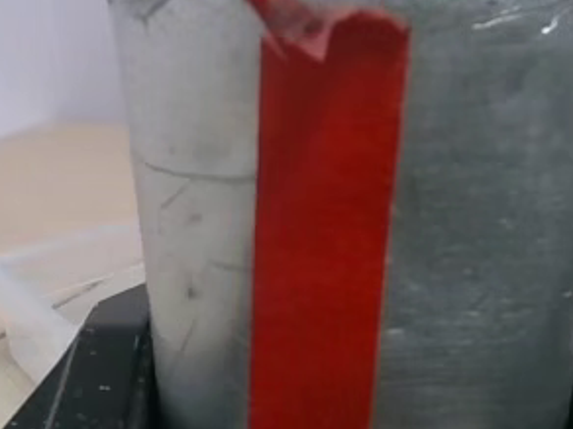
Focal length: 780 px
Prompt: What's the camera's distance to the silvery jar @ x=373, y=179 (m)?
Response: 0.057 m

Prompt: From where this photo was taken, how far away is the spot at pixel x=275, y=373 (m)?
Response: 0.061 m

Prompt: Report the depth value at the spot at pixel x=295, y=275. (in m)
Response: 0.059 m

